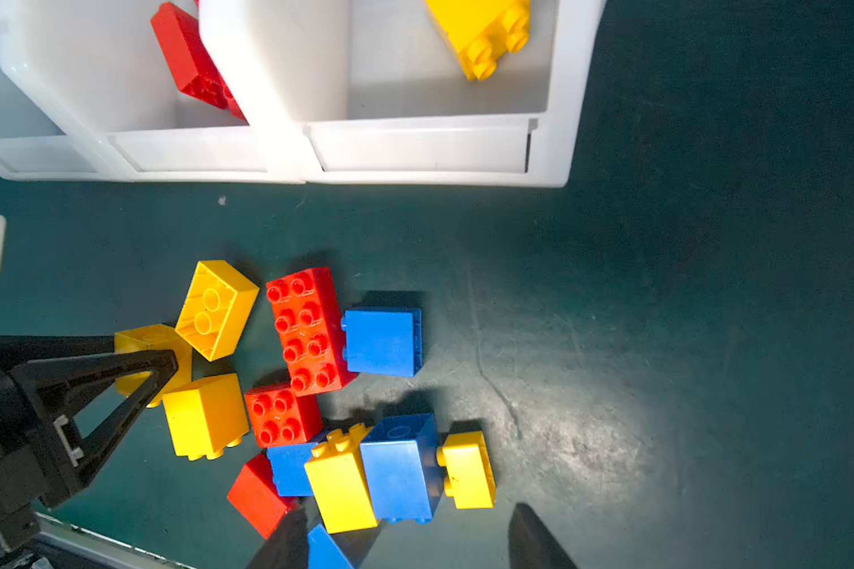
If you trim the photo inward from its left edge, which gets cut off first, the binned yellow brick at x=483, y=30 or the red brick at x=185, y=53?
a) the red brick
b) the binned yellow brick
Answer: a
If the photo were rotated 90 degrees counterclockwise, would the divider at x=266, y=70 appear above or below the binned yellow brick at x=483, y=30?
a) above
b) below
Answer: b
For a person standing where the camera is and facing the same way, which hand, right or left, is farther from the divider at x=266, y=70?
a) right
b) left
Answer: a
